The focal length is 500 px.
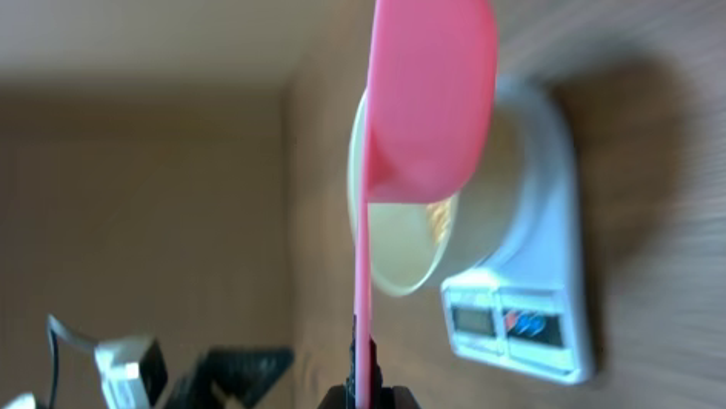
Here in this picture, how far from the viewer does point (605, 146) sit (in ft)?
1.010

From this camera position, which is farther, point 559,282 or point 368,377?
point 559,282

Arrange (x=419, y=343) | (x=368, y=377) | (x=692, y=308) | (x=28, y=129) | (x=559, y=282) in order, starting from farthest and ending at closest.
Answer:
(x=28, y=129), (x=419, y=343), (x=559, y=282), (x=692, y=308), (x=368, y=377)

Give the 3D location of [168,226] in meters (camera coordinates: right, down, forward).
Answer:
(-0.406, 0.047, 1.049)

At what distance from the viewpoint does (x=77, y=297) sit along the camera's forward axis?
3.243 feet

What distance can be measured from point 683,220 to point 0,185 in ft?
3.649

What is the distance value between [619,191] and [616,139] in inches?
1.26

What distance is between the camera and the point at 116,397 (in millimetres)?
353

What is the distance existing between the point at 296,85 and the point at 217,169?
25.2 centimetres

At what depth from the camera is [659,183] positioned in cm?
27.3

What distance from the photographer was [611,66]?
0.303 m

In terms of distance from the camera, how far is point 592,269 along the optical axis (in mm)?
316

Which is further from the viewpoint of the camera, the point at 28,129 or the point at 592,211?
the point at 28,129

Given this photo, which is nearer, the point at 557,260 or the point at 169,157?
the point at 557,260

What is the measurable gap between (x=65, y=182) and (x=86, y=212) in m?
0.072

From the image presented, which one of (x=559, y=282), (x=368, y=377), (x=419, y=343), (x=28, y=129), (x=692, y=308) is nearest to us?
(x=368, y=377)

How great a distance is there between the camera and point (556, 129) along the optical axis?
1.071 feet

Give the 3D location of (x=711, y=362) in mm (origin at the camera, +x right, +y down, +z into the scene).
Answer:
(177, 80, 244)

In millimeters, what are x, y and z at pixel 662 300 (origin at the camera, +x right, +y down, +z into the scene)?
(167, 54, 271)

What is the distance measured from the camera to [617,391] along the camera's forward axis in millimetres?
298

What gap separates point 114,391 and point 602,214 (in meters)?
0.354

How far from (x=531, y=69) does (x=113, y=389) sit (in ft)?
1.254

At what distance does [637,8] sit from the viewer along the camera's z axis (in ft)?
0.941
